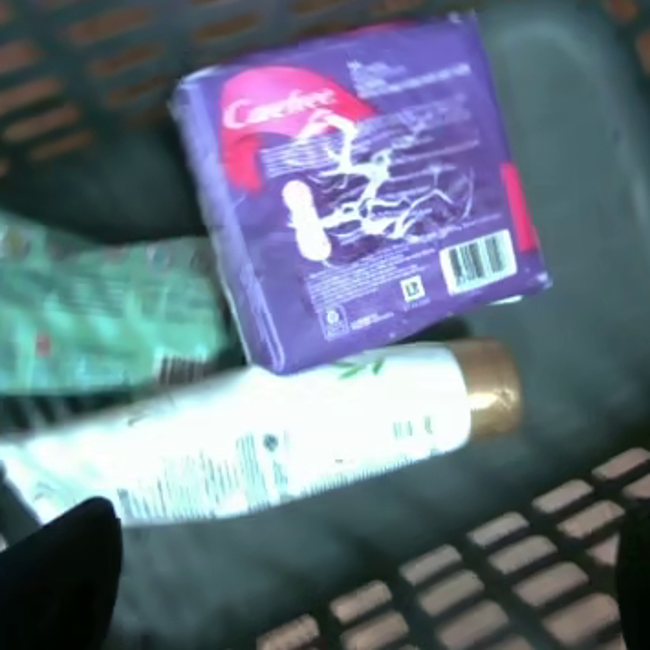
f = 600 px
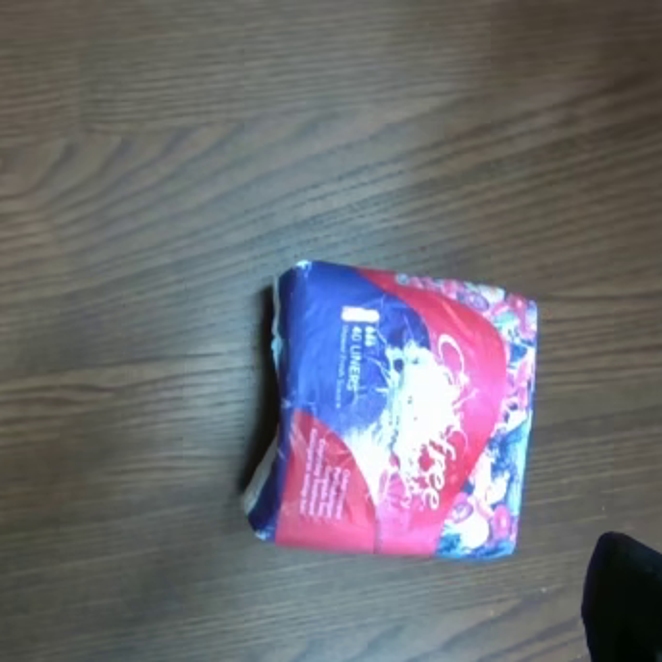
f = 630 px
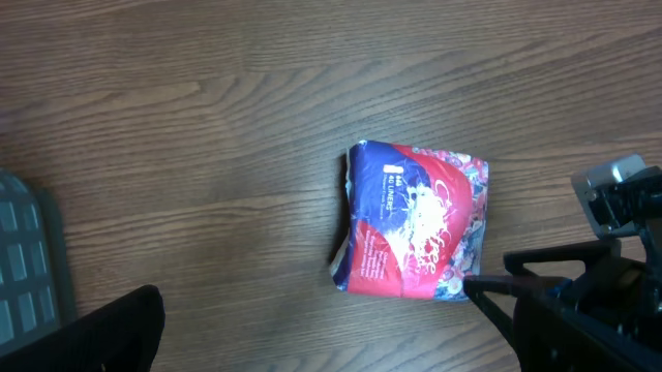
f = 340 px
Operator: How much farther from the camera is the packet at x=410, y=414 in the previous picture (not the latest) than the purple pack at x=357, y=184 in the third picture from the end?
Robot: 2.2 inches
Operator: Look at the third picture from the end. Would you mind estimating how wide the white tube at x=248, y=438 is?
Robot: 2.3 inches
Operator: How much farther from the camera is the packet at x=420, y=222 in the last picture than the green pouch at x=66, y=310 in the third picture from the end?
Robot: 1.7 inches
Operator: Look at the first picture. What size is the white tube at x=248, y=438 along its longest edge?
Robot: 8.3 inches
